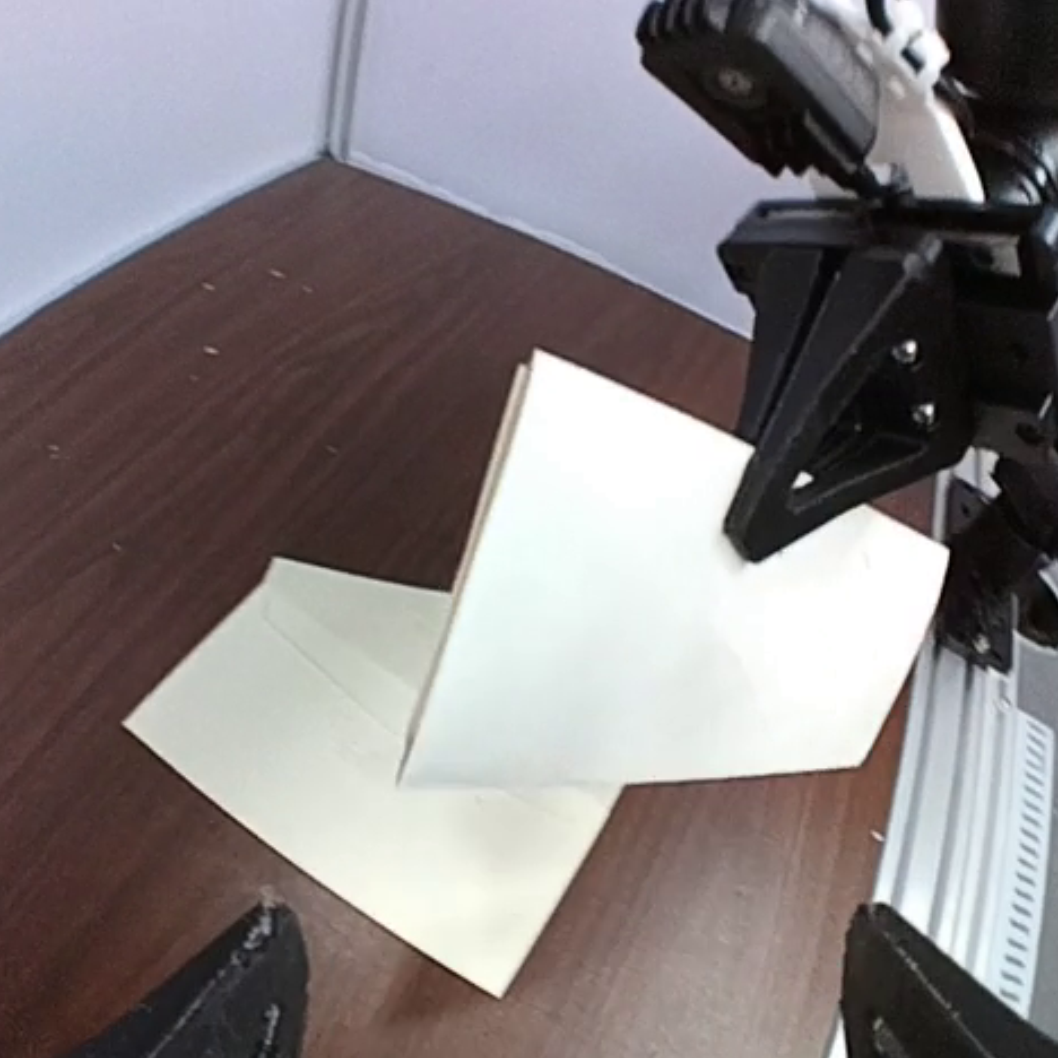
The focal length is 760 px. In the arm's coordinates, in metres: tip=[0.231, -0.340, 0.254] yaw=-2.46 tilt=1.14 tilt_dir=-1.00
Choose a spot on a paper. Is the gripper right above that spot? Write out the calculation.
Paper: at (620, 652)
Going straight down, the gripper lands at: (438, 1041)
Error right in the picture ≈ 0.019 m
Error up in the picture ≈ 0.072 m
Picture right, in the arm's axes = (cos(yaw), sin(yaw)) = (cos(-2.46), sin(-2.46)) = (-0.777, -0.630)
Picture up, in the arm's axes = (-sin(yaw), cos(yaw)) = (0.630, -0.777)
Move = error right * picture right + error up * picture up = 0.019 * (-0.777, -0.630) + 0.072 * (0.630, -0.777) = (0.031, -0.068) m
Target = tip + move = (0.231, -0.340) + (0.031, -0.068) = (0.262, -0.408) m
Length of the move = sqrt(0.031^2 + (-0.068)^2) = 0.075 m
Lined up (within 0.02 m)? 0.075 >= 0.02, so no
